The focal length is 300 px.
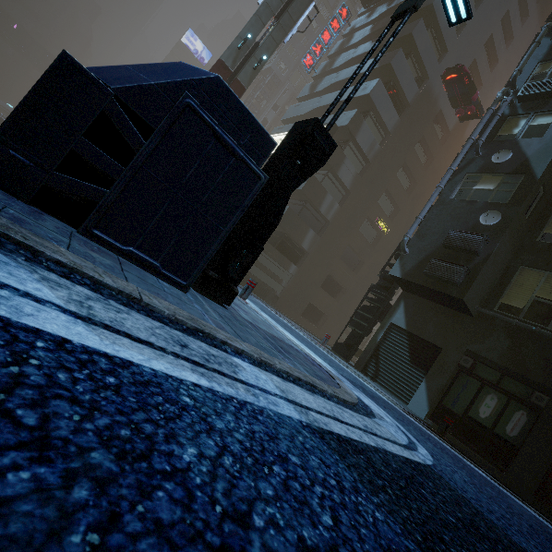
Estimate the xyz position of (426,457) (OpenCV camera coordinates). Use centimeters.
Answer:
(182, 219, 361)

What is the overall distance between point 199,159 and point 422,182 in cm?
3002

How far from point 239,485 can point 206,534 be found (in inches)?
9.4

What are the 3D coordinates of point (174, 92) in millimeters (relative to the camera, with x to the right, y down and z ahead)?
(-942, -1694, 2699)

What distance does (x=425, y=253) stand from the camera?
1155cm

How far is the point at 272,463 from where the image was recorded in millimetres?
1141

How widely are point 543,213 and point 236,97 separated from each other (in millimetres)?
12970

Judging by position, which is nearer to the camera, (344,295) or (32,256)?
(32,256)

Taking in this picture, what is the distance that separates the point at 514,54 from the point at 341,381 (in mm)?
41668

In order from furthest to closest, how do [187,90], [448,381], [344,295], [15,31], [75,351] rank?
[15,31], [344,295], [448,381], [187,90], [75,351]

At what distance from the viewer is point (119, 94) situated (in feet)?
8.19

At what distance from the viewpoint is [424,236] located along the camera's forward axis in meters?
12.0

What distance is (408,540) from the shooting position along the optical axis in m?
1.28

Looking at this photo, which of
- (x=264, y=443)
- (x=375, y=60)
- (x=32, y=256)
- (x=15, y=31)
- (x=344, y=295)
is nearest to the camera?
(x=264, y=443)

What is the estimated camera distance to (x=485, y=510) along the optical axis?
2892mm

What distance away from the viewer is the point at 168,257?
122 inches

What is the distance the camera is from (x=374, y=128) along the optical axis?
77.7ft

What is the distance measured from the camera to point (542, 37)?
12.5 m

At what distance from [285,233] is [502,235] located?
14094 millimetres

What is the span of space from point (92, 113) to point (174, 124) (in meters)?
0.66

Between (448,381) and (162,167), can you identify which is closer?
(162,167)

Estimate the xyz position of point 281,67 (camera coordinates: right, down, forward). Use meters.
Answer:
(0.80, -33.34, 46.70)

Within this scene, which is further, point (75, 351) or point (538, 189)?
point (538, 189)
